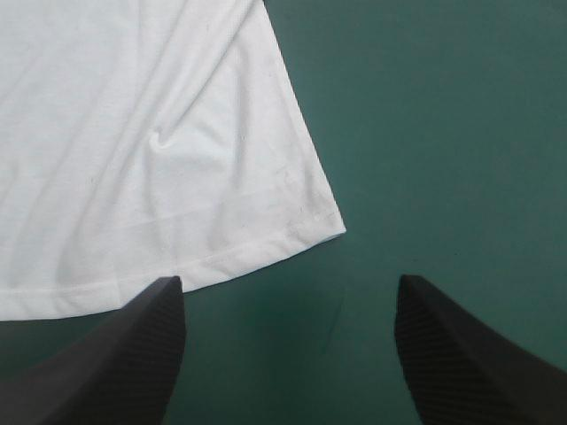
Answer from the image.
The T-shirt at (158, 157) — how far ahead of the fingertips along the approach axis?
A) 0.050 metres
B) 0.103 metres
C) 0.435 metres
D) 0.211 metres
D

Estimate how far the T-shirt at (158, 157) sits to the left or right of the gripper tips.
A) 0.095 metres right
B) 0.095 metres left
B

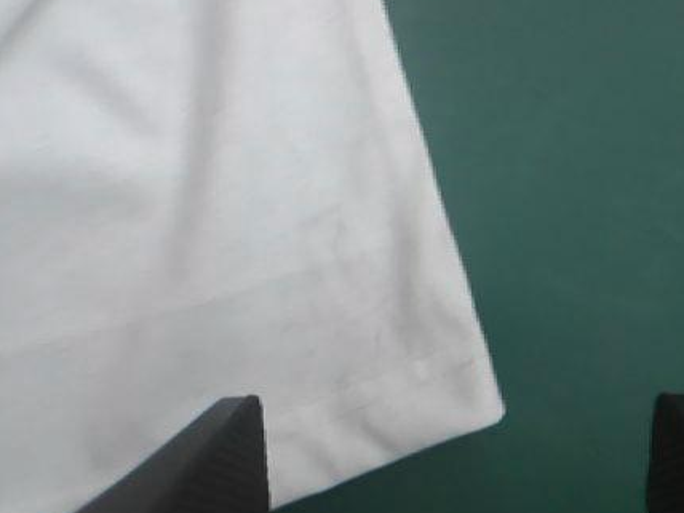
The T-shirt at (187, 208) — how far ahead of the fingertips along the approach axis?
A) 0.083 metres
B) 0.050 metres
A

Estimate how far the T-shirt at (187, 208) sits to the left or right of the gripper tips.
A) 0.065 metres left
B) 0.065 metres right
A

